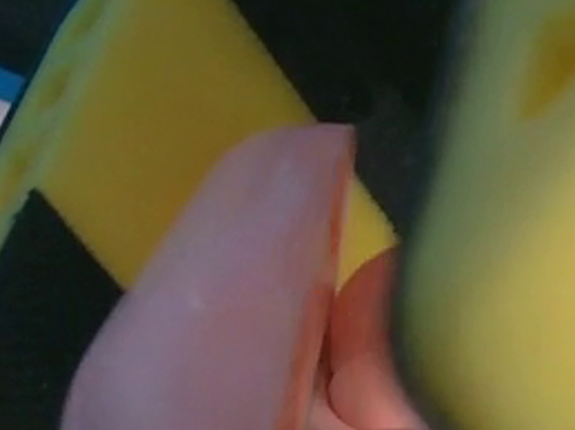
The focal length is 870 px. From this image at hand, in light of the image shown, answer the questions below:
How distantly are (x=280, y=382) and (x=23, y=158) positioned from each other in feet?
0.18

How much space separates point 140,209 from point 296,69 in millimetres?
31

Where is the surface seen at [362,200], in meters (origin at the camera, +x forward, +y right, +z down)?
(0.111, 0.010, -0.002)

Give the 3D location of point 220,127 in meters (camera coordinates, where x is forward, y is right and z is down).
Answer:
(0.098, -0.007, -0.010)

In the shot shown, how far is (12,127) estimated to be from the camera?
102mm

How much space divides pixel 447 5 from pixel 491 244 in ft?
0.31

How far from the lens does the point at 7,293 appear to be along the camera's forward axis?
7.8 cm

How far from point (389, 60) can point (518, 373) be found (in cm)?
9.5

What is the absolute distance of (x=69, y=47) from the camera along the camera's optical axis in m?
0.10

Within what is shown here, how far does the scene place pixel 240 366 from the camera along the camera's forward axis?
1.97 inches

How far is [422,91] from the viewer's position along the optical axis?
124mm

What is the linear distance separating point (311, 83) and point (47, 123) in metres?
0.03

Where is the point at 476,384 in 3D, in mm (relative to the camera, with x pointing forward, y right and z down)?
(32, 7, 6)

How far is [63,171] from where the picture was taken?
85mm

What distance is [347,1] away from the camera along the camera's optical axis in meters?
0.13

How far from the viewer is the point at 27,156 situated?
92 millimetres

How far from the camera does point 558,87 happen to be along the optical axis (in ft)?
0.11
